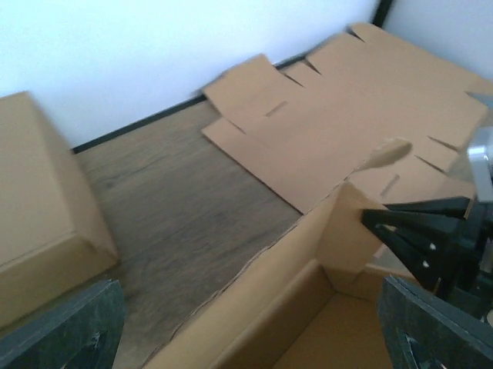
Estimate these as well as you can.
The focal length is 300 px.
* **the box @ (57, 244) side-to-side offset:** Left by 200 mm
* **depth to the box @ (57, 244):** 309 mm
